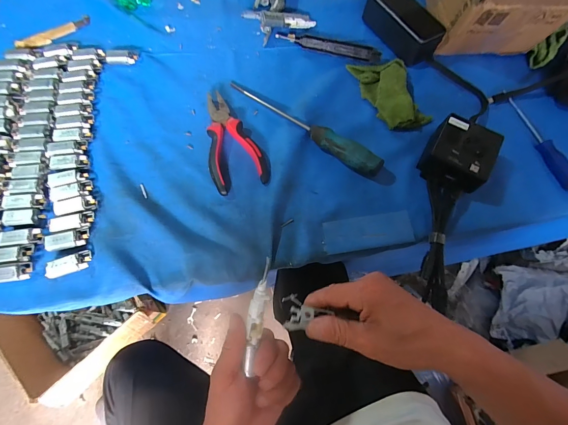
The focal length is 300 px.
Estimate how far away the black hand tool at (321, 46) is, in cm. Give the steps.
Opposite edges: (275, 34), (381, 57)
Physical size across the line of sight ~ 17.1 cm
Size in the image = sqrt((381 - 275)**2 + (57 - 34)**2) = 108 px
Depth = focal length * physical size / size in the image = 300 * 17.1 / 108 = 47.5 cm
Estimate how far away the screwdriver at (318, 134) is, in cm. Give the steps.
Opposite edges: (234, 82), (376, 176)
Physical size across the line of sight ~ 23.6 cm
Size in the image = sqrt((376 - 234)**2 + (176 - 82)**2) = 170 px
Depth = focal length * physical size / size in the image = 300 * 23.6 / 170 = 41.6 cm
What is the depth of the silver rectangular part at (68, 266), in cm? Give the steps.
Opposite edges: (45, 272), (92, 257)
Physical size across the line of sight ~ 5.6 cm
Size in the image = sqrt((92 - 45)**2 + (272 - 257)**2) = 49 px
Depth = focal length * physical size / size in the image = 300 * 5.6 / 49 = 34.3 cm
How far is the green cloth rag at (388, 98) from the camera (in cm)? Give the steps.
Opposite edges: (346, 66), (430, 122)
Physical size across the line of sight ~ 15.2 cm
Size in the image = sqrt((430 - 346)**2 + (122 - 66)**2) = 101 px
Depth = focal length * physical size / size in the image = 300 * 15.2 / 101 = 45.1 cm
